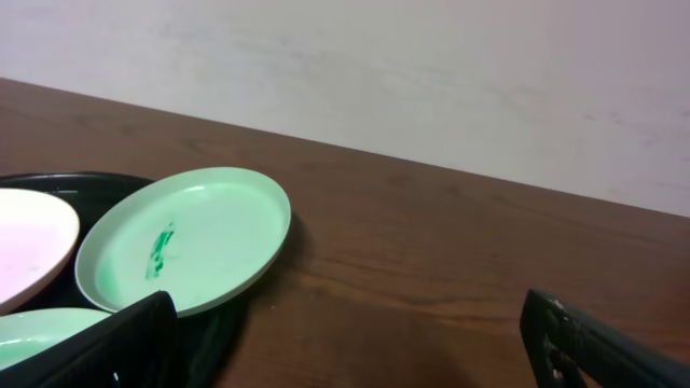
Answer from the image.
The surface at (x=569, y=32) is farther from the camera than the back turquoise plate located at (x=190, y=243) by 16 cm.
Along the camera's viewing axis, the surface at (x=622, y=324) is 34 cm out.
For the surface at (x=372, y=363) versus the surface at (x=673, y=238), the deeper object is the surface at (x=673, y=238).
